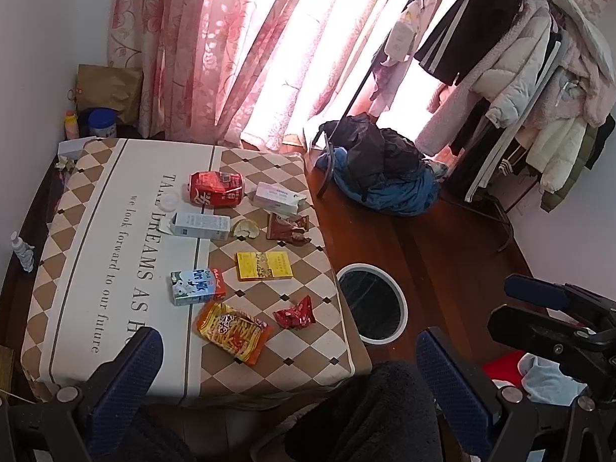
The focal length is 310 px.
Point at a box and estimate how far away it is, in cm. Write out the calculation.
Location: (200, 284)
Edge pixels: (196, 269), (200, 302)
Size in pixels = sqrt((200 - 196)^2 + (302 - 269)^2) = 33 px
True size ≈ 5.5 cm
Distance = focal length * true size / size in pixels = 310 * 5.5 / 33 = 51.7 cm
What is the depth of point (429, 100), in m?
1.443
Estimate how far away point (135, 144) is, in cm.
66.1
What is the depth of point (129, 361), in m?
0.083
